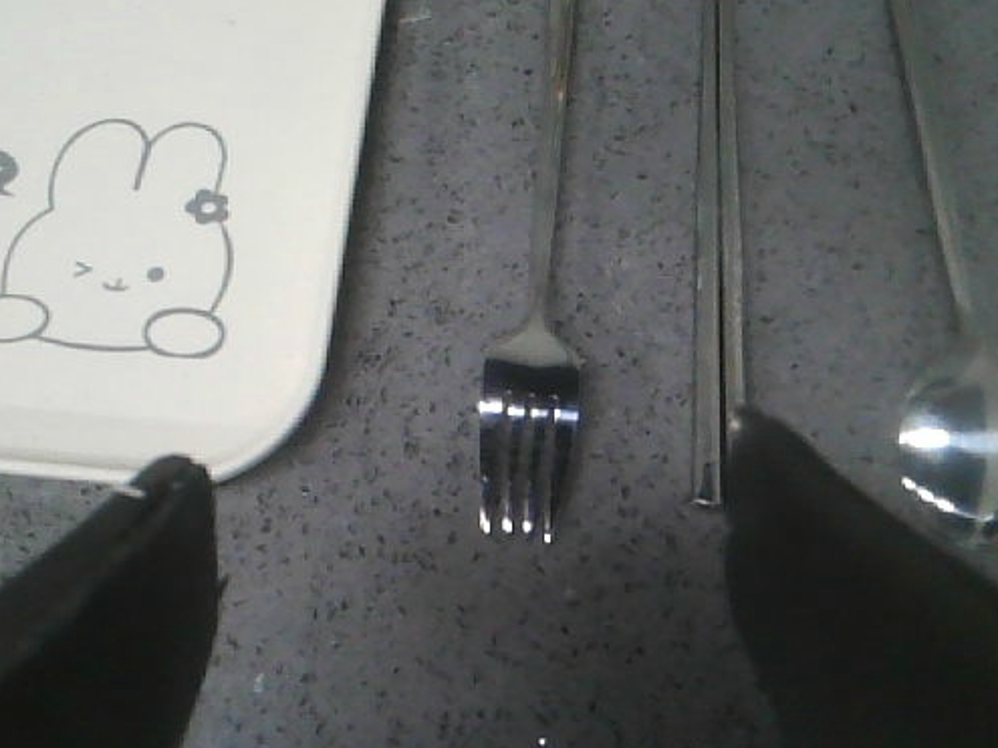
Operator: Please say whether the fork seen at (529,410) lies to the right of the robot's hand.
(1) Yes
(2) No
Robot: (1)
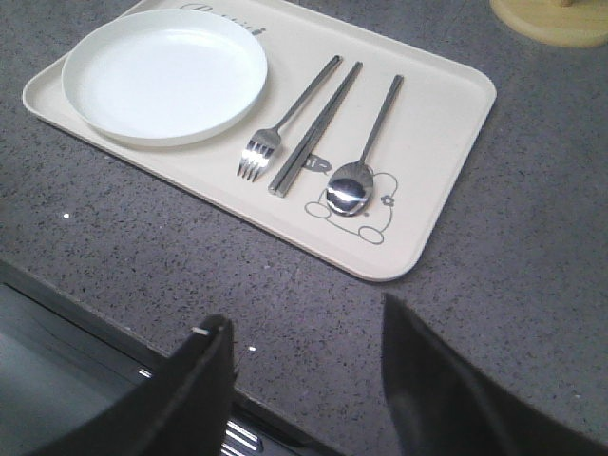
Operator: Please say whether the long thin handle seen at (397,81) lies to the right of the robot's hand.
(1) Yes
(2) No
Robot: (1)
